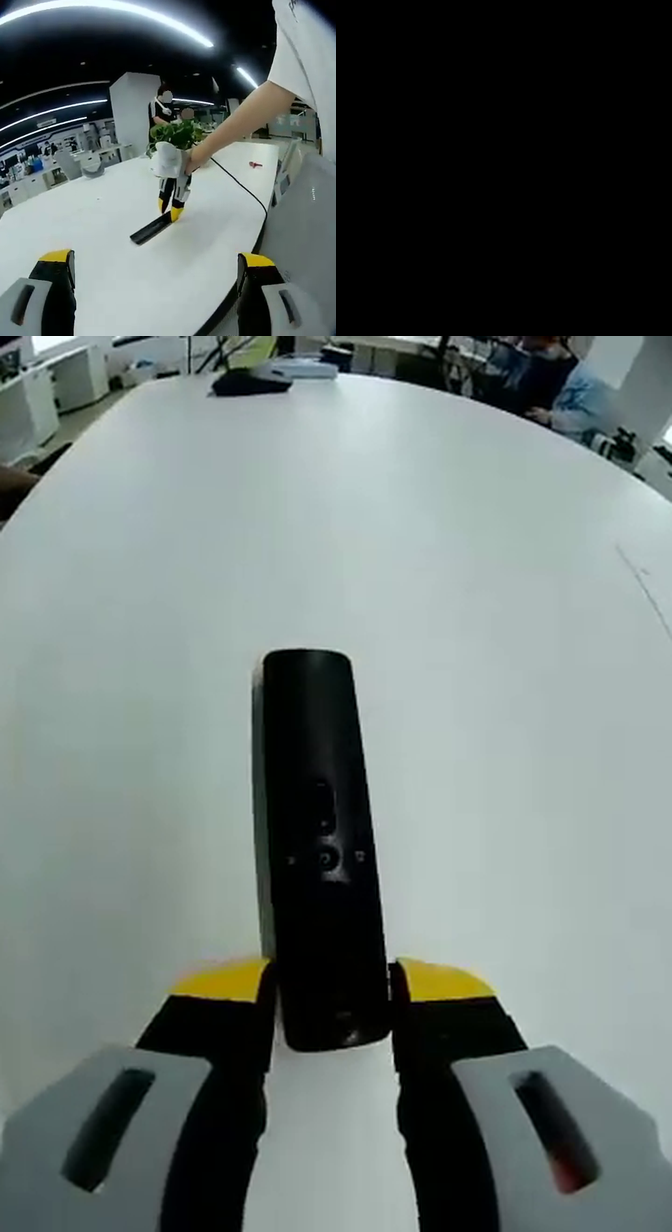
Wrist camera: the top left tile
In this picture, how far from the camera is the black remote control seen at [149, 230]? Seen from the camera, the black remote control seen at [149, 230] lies at a depth of 13.8 inches.
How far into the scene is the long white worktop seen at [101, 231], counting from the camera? From the viewpoint of this photo, the long white worktop seen at [101, 231] is 14.7 inches away.
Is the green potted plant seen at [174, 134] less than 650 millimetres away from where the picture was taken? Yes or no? no
